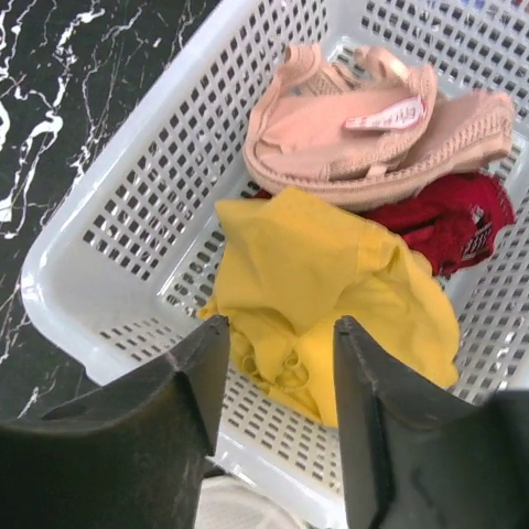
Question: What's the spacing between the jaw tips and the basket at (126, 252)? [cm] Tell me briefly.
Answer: Distance from the fingertips to the basket at (126, 252): 18.3 centimetres.

